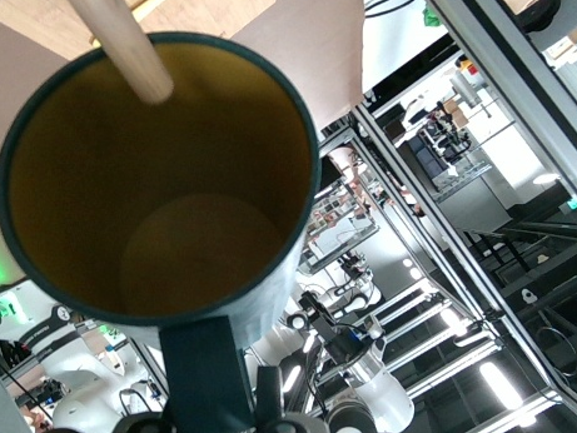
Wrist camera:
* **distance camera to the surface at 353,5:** 92.4 centimeters
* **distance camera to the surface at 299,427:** 11.9 centimeters
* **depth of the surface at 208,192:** 20.8 centimeters
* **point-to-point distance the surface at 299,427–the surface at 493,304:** 181.3 centimeters
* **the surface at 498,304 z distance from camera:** 174.6 centimeters
